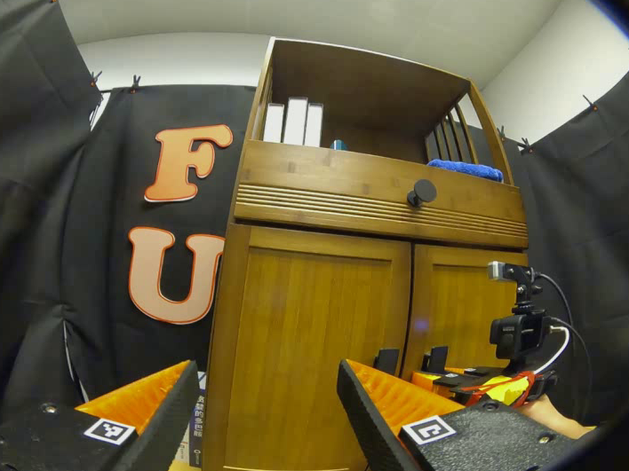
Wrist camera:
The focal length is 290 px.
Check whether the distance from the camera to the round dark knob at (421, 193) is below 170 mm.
No

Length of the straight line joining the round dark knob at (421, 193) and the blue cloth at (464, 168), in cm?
18.2 cm

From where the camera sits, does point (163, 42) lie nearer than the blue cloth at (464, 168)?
No

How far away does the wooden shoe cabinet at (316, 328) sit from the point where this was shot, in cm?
35.5 cm

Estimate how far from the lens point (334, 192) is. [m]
0.410 m

